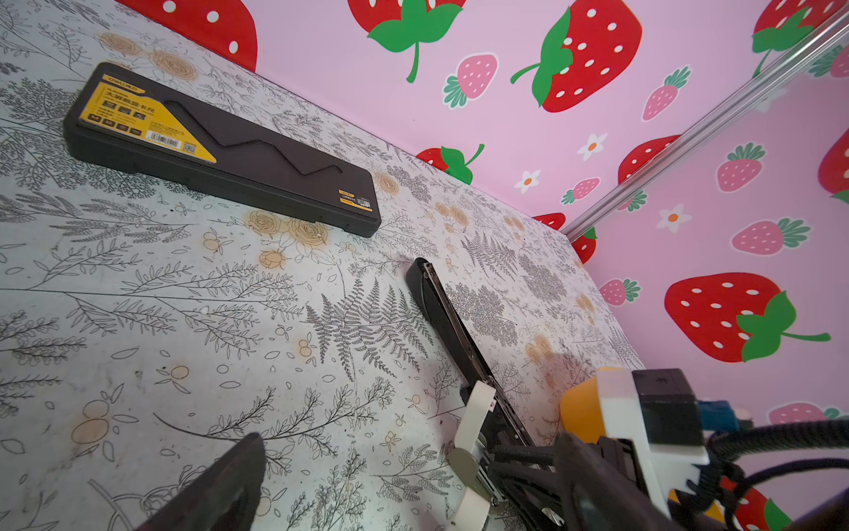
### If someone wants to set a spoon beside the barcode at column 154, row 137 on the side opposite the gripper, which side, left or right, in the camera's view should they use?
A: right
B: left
B

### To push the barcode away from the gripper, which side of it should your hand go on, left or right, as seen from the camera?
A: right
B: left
A

